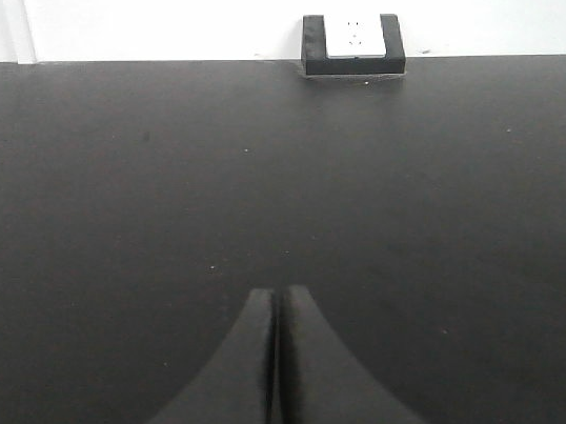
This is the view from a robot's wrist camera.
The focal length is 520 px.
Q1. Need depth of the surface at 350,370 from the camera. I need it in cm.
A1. 8 cm.

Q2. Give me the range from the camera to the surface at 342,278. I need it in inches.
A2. 14 in.

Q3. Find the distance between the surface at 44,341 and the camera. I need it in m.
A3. 0.31 m.

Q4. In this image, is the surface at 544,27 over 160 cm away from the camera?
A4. No.

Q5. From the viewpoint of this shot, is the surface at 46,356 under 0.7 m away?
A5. Yes.

